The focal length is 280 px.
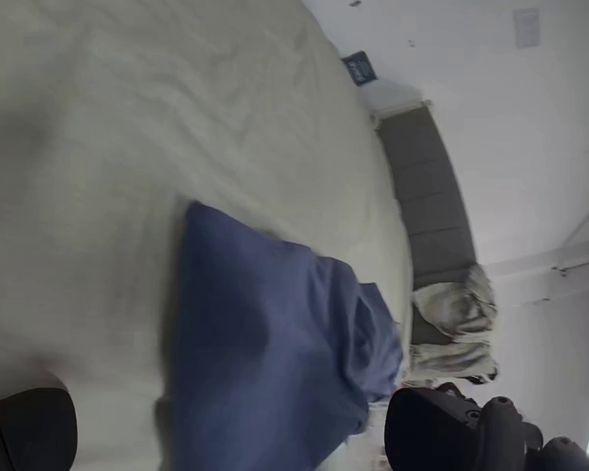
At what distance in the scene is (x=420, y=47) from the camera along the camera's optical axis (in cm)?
99.9

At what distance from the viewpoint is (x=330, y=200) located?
14.15 inches

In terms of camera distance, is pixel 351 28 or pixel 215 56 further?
pixel 351 28

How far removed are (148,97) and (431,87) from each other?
1487 millimetres

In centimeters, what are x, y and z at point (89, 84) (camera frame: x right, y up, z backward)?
(-8.4, 6.9, -8.8)

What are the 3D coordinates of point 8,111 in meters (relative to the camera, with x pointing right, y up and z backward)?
(-0.096, 0.048, -0.055)

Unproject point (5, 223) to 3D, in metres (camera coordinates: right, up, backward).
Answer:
(-0.089, 0.006, -0.055)

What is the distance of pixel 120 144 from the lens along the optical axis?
0.334 feet

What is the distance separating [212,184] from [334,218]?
23.2 cm

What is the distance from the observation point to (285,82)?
0.30m

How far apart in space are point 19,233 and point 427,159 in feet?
4.23

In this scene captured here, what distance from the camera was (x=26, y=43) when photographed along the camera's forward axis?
5.8 cm

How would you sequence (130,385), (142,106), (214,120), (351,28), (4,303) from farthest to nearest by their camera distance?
(351,28) → (214,120) → (142,106) → (130,385) → (4,303)

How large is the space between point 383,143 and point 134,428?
1.34 meters

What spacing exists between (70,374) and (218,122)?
165mm

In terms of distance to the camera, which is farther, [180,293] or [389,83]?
[389,83]

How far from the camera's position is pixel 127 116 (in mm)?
106

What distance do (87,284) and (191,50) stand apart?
0.16 meters

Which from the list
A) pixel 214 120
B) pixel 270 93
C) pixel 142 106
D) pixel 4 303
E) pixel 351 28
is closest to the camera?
pixel 4 303

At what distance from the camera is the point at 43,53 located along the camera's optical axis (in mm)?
66

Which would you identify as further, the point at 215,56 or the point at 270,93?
the point at 270,93

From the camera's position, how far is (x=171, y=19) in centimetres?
14.1

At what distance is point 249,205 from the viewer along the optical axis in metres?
0.19
